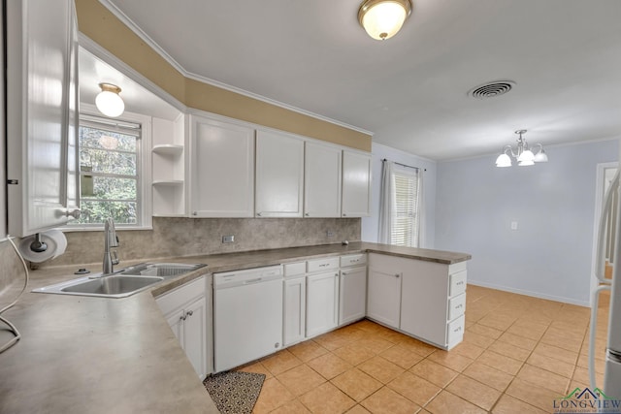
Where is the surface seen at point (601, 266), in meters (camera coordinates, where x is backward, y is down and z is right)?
(-1.13, 0.26, 1.30)

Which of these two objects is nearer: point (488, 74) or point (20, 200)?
point (20, 200)

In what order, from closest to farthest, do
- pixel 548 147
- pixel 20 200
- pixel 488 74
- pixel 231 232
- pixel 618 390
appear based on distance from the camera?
pixel 20 200
pixel 618 390
pixel 488 74
pixel 231 232
pixel 548 147

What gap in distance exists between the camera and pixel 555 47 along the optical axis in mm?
1701

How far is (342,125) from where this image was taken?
11.1 ft

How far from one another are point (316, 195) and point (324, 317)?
1365mm

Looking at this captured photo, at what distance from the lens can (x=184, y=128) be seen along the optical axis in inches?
84.7

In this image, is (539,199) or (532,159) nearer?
(532,159)

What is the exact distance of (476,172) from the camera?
491cm

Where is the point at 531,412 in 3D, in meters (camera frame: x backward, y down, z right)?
(-1.74, 1.41, 1.52)

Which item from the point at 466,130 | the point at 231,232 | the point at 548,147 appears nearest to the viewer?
the point at 231,232

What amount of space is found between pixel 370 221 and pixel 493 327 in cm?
206

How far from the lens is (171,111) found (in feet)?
6.95

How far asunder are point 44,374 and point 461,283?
2981mm

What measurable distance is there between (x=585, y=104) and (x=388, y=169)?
2.30 m

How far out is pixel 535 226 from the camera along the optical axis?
166 inches

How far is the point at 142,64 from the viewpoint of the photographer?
5.59 ft

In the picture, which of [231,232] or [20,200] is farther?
[231,232]

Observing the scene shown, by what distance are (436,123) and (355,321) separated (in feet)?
8.78

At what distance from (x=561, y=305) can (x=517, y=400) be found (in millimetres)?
2965

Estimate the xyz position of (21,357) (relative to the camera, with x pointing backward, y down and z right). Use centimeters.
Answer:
(-71, 42, -80)

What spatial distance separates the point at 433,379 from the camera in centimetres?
207

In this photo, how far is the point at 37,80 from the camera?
1.86 ft
